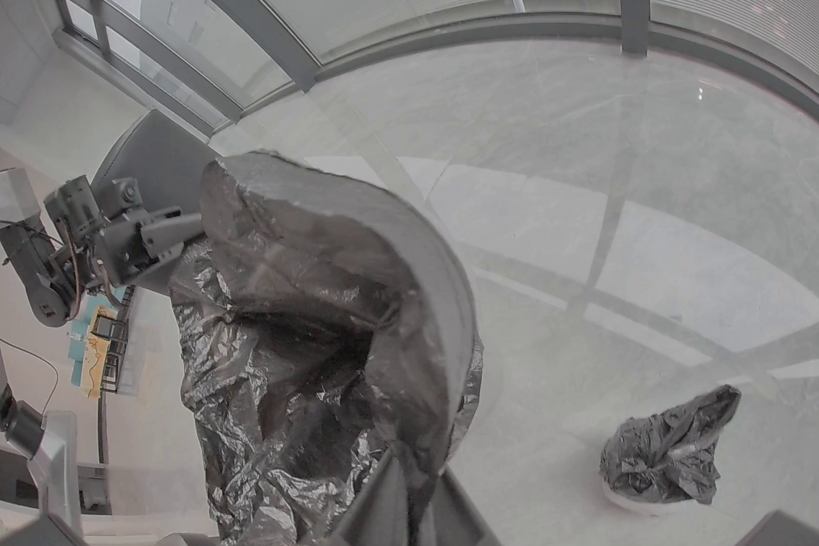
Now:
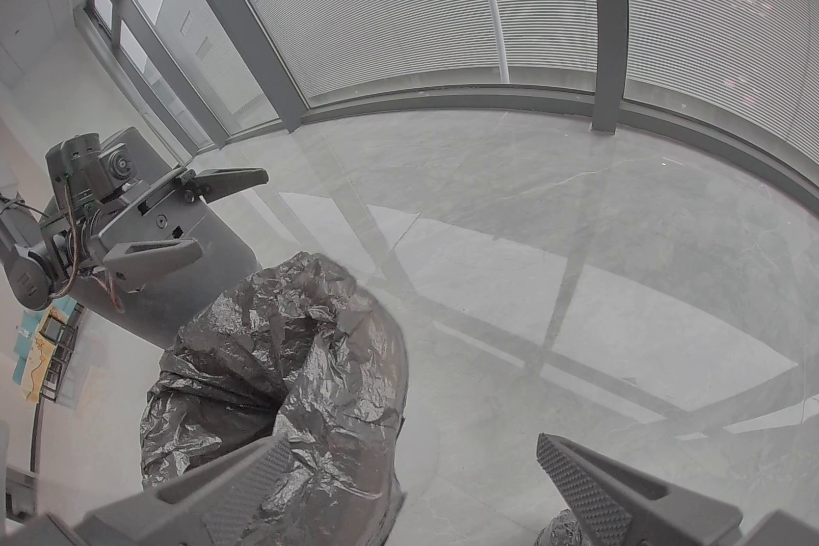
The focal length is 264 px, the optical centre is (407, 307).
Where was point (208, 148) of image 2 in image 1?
[223, 125]
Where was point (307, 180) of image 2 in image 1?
[334, 134]
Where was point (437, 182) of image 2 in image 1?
[470, 116]
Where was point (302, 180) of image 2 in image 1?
[329, 135]
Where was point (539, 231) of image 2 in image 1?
[582, 154]
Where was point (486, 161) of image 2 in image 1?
[518, 90]
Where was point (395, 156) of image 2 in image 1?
[421, 97]
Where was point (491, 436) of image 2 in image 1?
[551, 355]
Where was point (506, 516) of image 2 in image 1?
[570, 433]
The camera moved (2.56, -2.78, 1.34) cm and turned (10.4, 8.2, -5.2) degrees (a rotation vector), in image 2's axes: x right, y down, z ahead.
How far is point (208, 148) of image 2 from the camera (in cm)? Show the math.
Match in image 1: (223, 125)
Lens distortion: too large to triangulate
Depth: about 219.9 cm
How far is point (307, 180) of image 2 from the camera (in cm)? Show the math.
Match in image 1: (334, 134)
Lens distortion: too large to triangulate
Depth: about 80.7 cm
